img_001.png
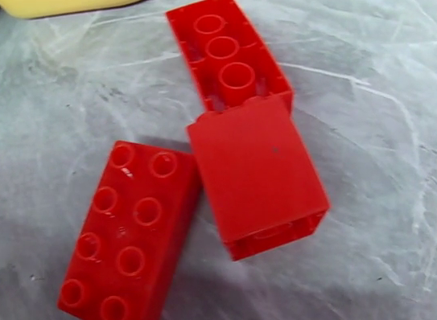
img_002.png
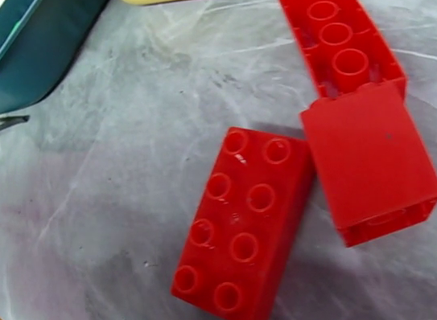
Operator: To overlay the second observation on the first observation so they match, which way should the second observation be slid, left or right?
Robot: Left
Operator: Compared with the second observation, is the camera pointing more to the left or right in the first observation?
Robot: Right
